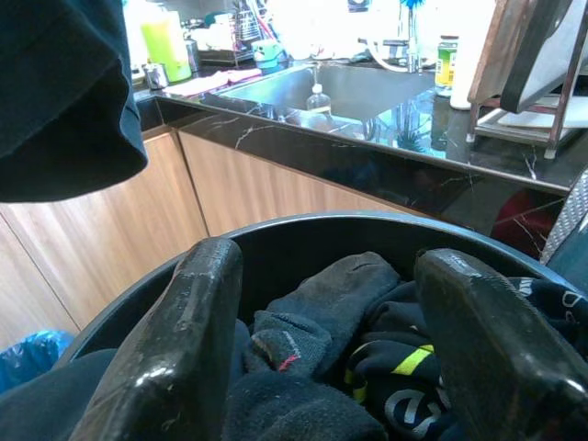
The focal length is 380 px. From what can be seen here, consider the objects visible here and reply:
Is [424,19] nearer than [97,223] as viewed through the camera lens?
Yes

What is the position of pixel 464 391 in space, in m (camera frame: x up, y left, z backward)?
(-0.035, -0.035, -0.076)

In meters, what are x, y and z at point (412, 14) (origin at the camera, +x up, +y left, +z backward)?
(0.489, -0.278, -0.858)

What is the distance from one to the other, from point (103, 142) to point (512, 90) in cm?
42.7

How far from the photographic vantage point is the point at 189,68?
4.249 feet

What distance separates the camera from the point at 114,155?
21.1 cm

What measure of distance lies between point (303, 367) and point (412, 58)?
0.922 meters

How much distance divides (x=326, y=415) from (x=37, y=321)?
51.81 inches

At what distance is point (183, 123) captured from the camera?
3.623ft

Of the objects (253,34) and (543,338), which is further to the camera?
(253,34)

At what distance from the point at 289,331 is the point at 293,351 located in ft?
0.056

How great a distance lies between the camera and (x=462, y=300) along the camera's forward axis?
7.6cm

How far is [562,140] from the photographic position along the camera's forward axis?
49.1cm

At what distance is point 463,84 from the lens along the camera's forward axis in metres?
0.639

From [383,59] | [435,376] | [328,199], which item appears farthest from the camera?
[383,59]

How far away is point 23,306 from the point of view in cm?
109.5

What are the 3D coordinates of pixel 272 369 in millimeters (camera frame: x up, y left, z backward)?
(-79, 12, -200)

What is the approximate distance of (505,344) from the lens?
0.062m

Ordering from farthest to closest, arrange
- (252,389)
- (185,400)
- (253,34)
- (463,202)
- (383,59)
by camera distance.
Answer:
(253,34)
(383,59)
(463,202)
(252,389)
(185,400)

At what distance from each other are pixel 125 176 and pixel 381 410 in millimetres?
193

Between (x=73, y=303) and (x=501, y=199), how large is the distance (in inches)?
49.50

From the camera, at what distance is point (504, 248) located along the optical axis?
0.762ft

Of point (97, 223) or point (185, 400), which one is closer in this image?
point (185, 400)
